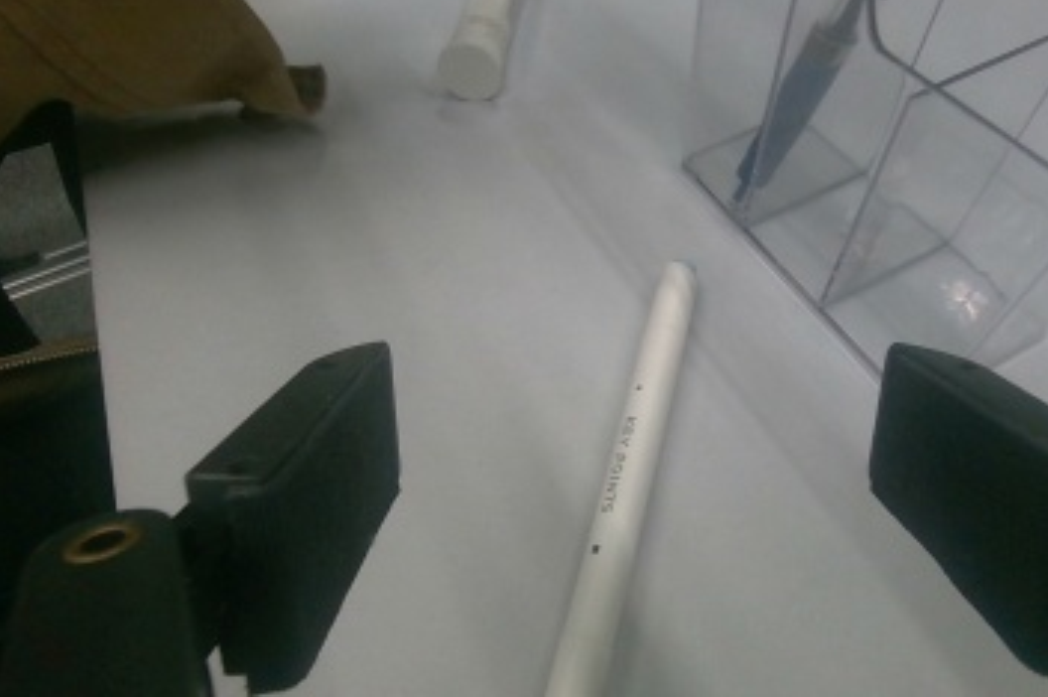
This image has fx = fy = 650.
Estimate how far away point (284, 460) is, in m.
0.07
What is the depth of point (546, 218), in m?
0.24
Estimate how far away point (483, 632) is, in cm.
16.0
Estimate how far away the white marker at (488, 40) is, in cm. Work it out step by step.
True size ≈ 2.3 cm
Edge pixels: (455, 35), (508, 44)
Size in pixels = √((508 − 455)² + (44 − 35)²) = 54 px
Depth = focal length × true size / size in pixels = 650 × 2.3 / 54 = 27.7 cm
